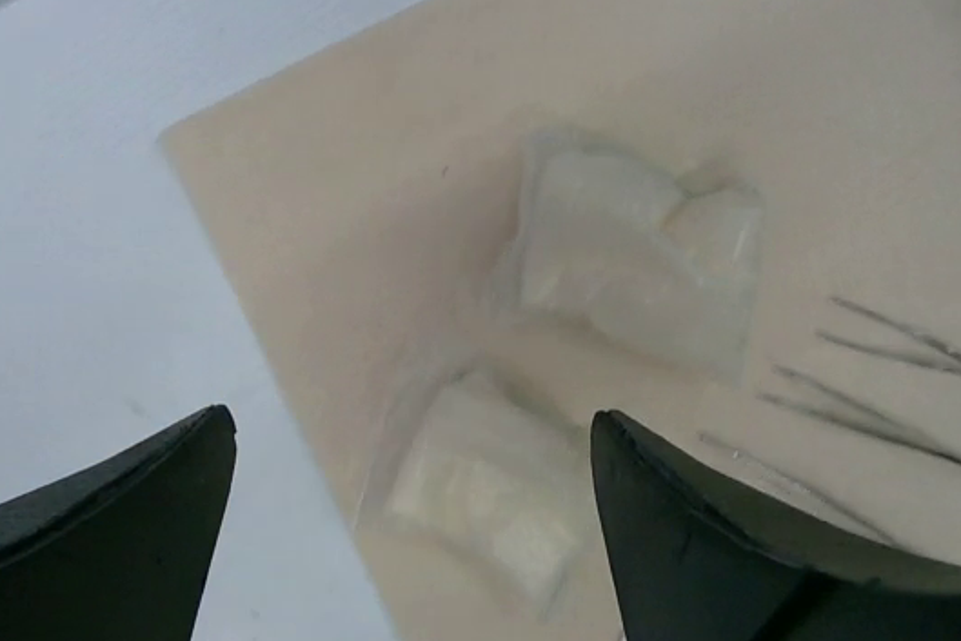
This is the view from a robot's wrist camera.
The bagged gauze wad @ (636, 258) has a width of 2.9 inches.
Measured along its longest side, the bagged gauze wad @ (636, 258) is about 4.2 inches.
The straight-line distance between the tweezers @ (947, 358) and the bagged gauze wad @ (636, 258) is 5.6 inches.
